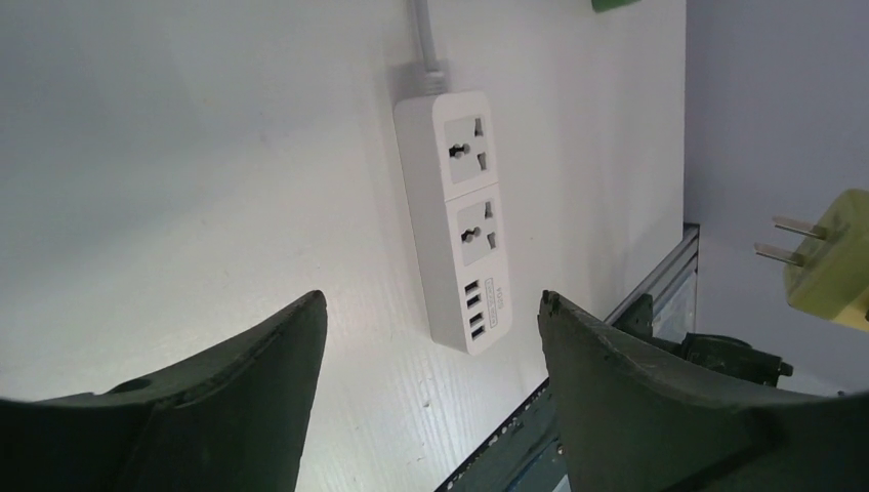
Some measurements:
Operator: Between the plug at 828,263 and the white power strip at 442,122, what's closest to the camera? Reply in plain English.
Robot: The plug is in front.
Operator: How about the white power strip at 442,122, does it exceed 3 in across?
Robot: No.
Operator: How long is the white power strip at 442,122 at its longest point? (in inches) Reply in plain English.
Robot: 6 in, roughly.
